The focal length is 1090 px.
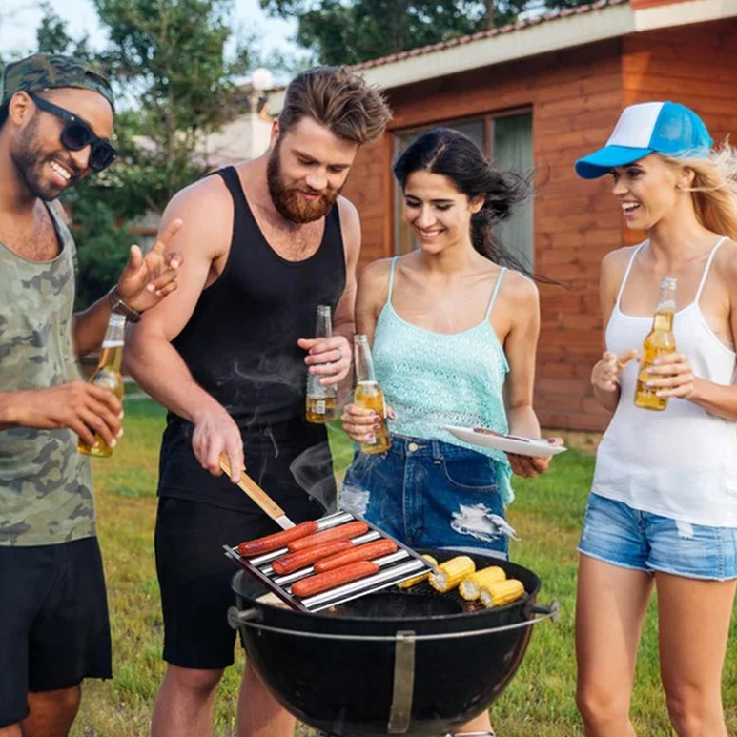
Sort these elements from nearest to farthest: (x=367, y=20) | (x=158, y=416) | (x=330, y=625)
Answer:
(x=330, y=625)
(x=158, y=416)
(x=367, y=20)

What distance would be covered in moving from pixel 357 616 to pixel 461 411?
0.95m

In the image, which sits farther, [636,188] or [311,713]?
[636,188]

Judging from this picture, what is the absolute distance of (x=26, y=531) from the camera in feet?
10.00

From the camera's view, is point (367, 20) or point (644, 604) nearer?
point (644, 604)

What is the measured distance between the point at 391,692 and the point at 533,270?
9.50 metres

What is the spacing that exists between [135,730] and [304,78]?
9.17 ft

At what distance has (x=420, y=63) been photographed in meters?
12.4

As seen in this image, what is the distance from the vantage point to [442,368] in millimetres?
3722

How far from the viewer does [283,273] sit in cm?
357

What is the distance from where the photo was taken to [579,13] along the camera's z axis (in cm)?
1064

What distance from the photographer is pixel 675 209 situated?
139 inches

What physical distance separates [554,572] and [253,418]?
11.3 ft

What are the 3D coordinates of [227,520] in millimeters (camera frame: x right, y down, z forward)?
(-462, 497, 3555)

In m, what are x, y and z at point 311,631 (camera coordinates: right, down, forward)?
(-0.15, 0.68, 2.82)

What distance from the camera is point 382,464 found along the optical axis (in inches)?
147

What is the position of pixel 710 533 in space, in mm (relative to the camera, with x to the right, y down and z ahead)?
(1051, 506, 3337)

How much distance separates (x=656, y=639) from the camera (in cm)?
555

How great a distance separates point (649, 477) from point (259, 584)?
126 centimetres

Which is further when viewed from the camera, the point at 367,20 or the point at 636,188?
the point at 367,20

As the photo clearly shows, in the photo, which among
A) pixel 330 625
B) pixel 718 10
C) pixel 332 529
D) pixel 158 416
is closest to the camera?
pixel 330 625

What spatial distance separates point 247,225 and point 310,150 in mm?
316

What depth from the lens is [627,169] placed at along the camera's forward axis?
354 centimetres
